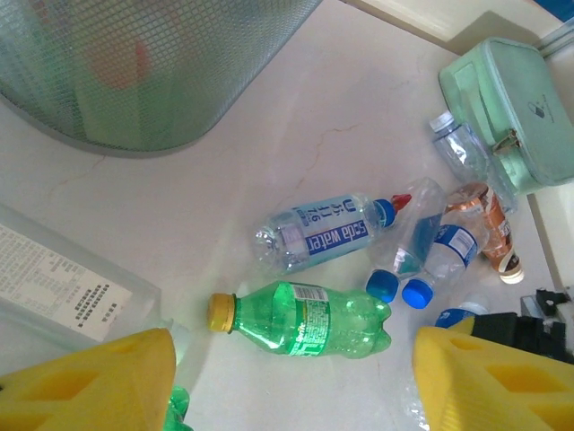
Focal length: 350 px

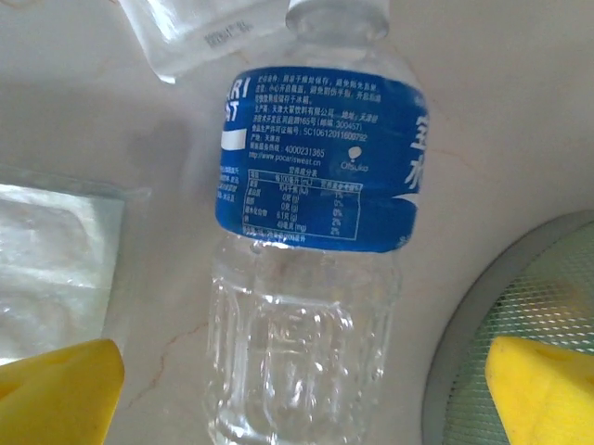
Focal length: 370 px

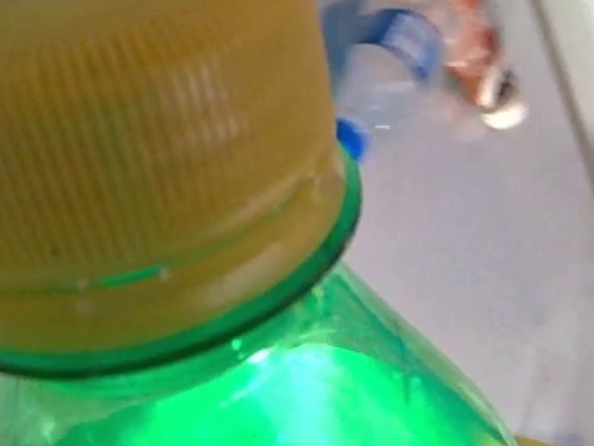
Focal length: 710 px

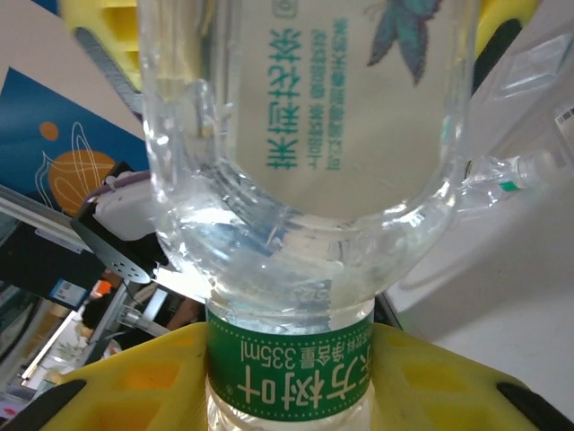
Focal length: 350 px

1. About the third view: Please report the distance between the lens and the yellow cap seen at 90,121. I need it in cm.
around 5.5 cm
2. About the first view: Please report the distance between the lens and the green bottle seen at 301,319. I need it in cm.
around 27.6 cm
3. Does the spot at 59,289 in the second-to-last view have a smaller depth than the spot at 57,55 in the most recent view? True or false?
true
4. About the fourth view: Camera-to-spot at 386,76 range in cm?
around 5.0 cm
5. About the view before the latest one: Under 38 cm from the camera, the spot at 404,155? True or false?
false
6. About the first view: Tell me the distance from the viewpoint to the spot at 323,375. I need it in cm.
around 33.5 cm
